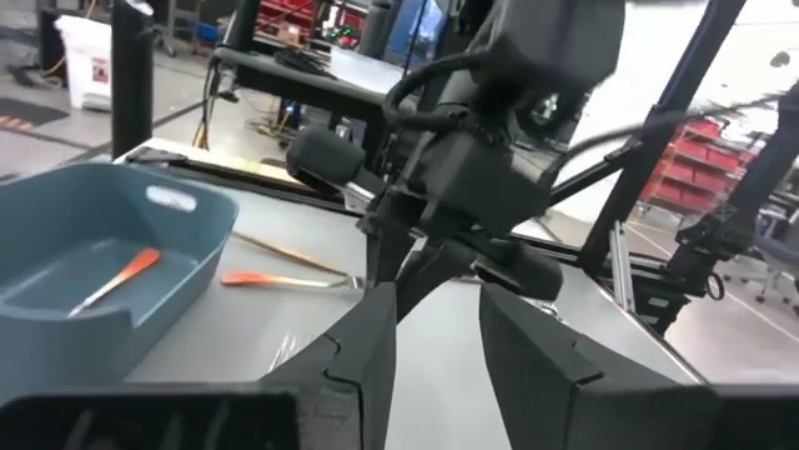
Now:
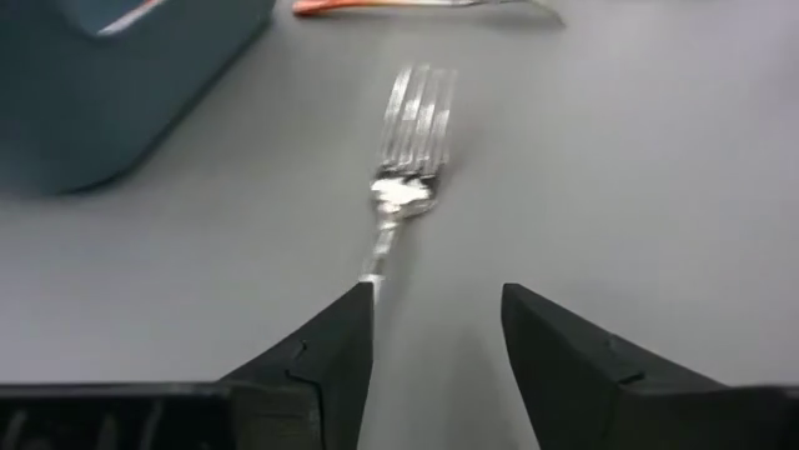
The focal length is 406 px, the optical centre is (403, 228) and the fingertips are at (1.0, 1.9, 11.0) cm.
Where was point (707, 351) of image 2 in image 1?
out of view
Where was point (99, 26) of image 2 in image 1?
[137, 320]
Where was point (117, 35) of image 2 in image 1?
[143, 322]
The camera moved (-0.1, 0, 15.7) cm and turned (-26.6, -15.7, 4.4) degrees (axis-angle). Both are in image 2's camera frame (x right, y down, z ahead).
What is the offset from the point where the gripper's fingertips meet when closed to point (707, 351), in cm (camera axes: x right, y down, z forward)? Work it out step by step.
In image 1: out of view, so can't triangulate
Depth by eye ≈ 12.2 cm
Right of the camera ≈ 9.3 cm
Down from the camera ≈ 3.8 cm
Offset = (right, down, depth) - fingertips = (9.3, 3.8, 12.2) - (1.0, 1.9, 11.0) = (8.3, 1.9, 1.2) cm
If I closed now, would that point be between the fingertips? no
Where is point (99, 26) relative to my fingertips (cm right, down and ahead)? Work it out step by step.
In image 1: (137, 320)
Lens distortion: small
Without the rotation = (137, 320) rotated by (26.6, 15.7, -4.4) degrees = (276, 141)
Shift in x = 276 - 99 = 177 px
Pixels from centre = 276 - 403 = -127 px
Depth = (focal length · move right - pixels from centre · move ahead) / shift = (406 · (-0.1) - (-127) · 15.7) / 177 = (-40.6 - (-1993.9)) / 177 = 1953.3 / 177 = 11.0 cm
Right of the camera ≈ -8.4 cm
Down from the camera ≈ -5.5 cm
Offset = (right, down, depth) - fingertips = (-8.4, -5.5, 11.0) - (1.0, 1.9, 11.0) = (-9.4, -7.4, 0.0) cm
If I closed now, would that point be between the fingertips? no
